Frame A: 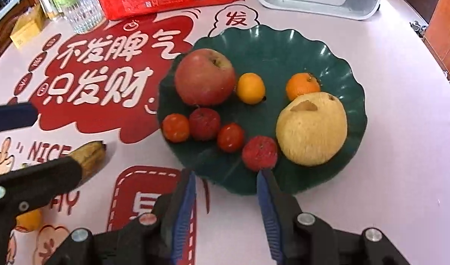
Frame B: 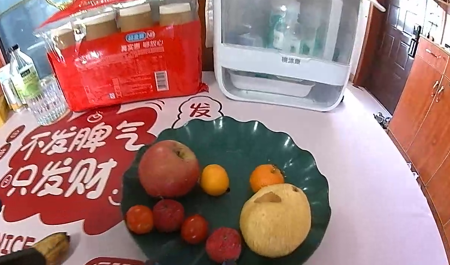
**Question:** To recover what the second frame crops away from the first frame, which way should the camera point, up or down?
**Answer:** down

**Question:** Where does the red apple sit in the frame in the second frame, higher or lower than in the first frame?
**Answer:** lower

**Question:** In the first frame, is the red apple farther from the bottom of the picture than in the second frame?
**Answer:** yes

